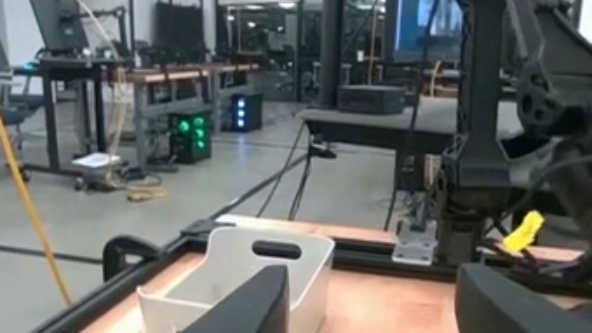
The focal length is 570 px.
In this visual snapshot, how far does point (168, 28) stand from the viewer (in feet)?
17.762

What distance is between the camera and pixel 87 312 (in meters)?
0.583

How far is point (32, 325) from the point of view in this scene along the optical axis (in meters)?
2.284

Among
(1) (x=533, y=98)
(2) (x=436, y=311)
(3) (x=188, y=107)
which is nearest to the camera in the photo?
(1) (x=533, y=98)

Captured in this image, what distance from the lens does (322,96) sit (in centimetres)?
124.6

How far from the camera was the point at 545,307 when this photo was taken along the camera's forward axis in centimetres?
8.2

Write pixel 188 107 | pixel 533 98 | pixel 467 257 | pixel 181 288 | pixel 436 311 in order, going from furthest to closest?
pixel 188 107 → pixel 467 257 → pixel 436 311 → pixel 181 288 → pixel 533 98

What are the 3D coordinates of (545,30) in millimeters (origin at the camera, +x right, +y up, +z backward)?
(226, 123, -503)

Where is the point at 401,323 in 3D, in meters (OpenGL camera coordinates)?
(0.113, -0.167, -0.587)

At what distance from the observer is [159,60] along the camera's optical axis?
5222 mm

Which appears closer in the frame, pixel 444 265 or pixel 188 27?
pixel 444 265

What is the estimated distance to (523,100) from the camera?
49.7 centimetres

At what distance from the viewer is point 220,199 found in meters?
4.047

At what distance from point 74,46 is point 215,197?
155.6 centimetres

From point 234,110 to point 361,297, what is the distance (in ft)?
17.671

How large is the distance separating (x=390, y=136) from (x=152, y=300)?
2.494ft

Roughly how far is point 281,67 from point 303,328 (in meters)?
5.574

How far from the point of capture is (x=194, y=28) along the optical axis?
18.394 feet

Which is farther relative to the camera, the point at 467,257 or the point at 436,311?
the point at 467,257

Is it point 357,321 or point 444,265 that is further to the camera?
point 444,265

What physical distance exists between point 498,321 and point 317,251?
0.531 meters

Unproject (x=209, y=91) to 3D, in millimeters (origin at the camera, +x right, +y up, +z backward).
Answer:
(-837, 729, -5644)

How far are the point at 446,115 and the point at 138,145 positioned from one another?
379.8 centimetres
